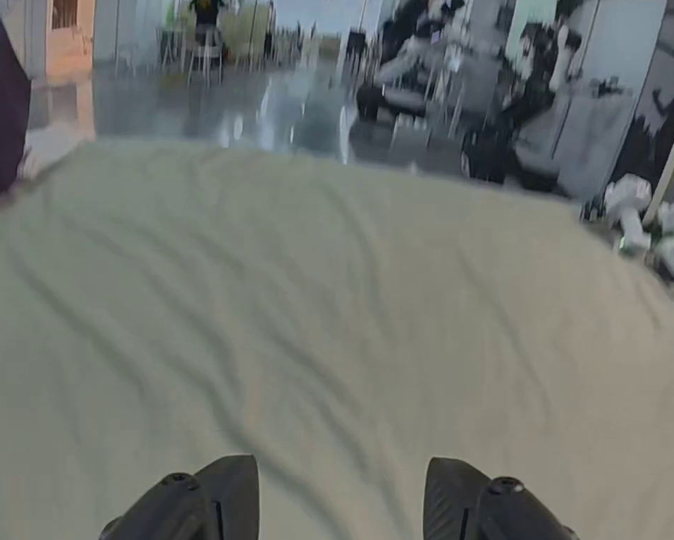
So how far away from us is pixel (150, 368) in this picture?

34.2 centimeters

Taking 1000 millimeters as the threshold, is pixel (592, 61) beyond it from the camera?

Yes

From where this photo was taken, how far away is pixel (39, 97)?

392.3 centimeters

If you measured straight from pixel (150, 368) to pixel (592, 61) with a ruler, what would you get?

371.5 centimeters

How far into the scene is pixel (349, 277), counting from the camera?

52.5 centimeters

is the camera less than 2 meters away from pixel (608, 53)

No

